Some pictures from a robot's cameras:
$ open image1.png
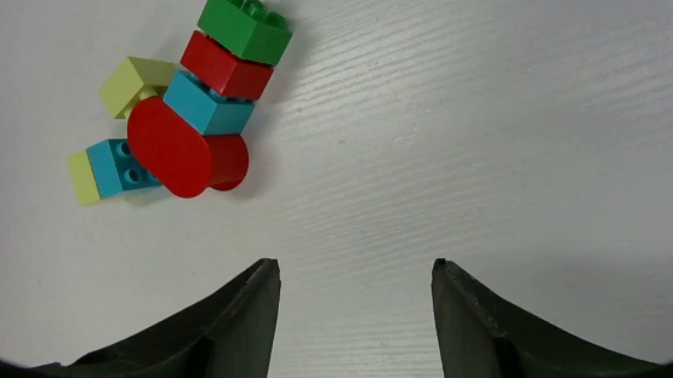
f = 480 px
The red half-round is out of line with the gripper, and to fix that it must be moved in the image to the right.
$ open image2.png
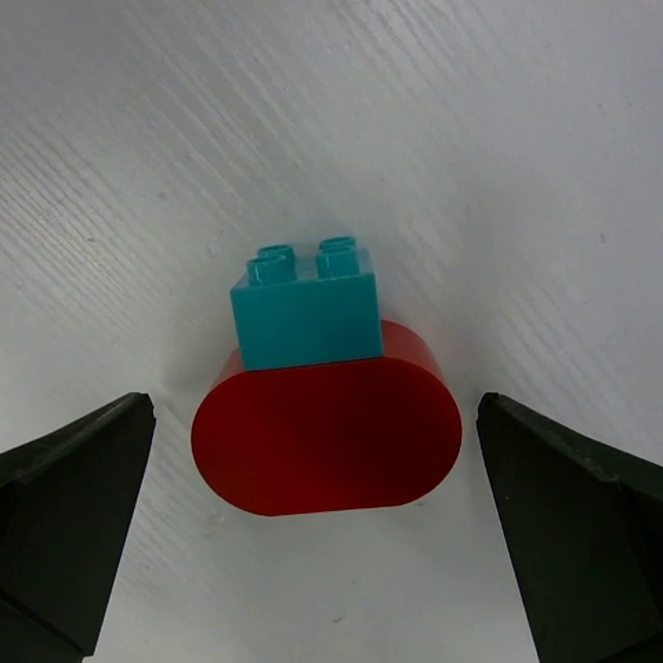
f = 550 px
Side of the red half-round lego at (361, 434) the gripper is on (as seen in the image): left
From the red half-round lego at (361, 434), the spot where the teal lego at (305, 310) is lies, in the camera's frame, 1.2 centimeters to the left, 2.8 centimeters up and 0.7 centimeters back.
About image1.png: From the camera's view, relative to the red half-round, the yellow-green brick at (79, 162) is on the left.
